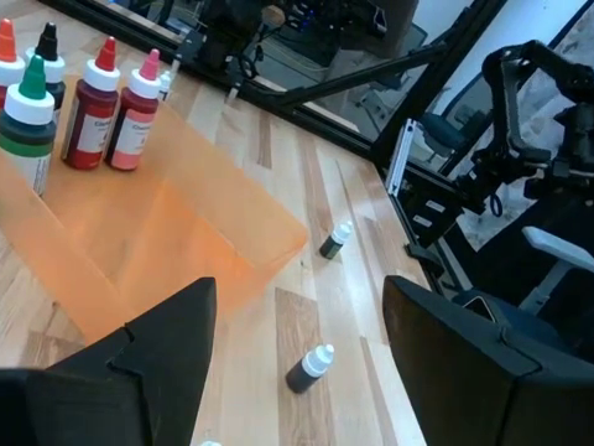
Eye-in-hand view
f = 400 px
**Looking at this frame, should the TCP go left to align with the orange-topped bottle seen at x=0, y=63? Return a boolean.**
True

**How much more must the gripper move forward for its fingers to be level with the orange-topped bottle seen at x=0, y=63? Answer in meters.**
0.195 m.

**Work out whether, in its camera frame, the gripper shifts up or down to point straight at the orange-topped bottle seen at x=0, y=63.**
Up.

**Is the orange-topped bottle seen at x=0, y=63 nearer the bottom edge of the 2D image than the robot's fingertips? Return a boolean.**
False.

